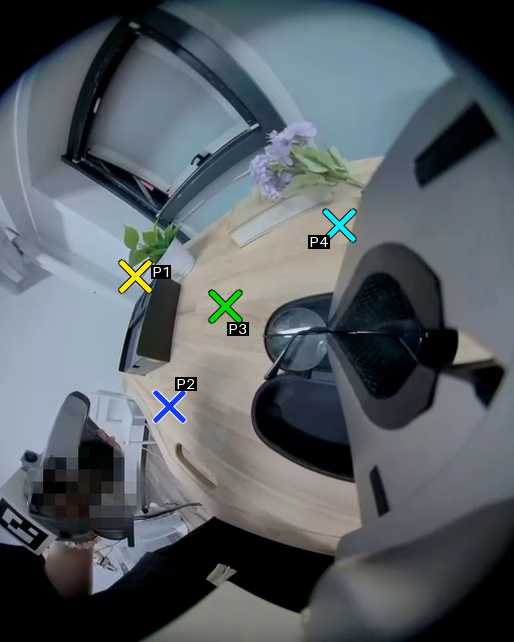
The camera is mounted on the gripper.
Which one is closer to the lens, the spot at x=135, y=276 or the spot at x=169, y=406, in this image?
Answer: The spot at x=169, y=406.
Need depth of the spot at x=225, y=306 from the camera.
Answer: 27.5 centimeters.
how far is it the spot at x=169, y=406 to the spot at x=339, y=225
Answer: 46.2 centimeters.
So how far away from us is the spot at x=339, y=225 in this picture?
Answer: 19.1 centimeters.
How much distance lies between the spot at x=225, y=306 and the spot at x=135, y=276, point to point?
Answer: 132.3 centimeters.
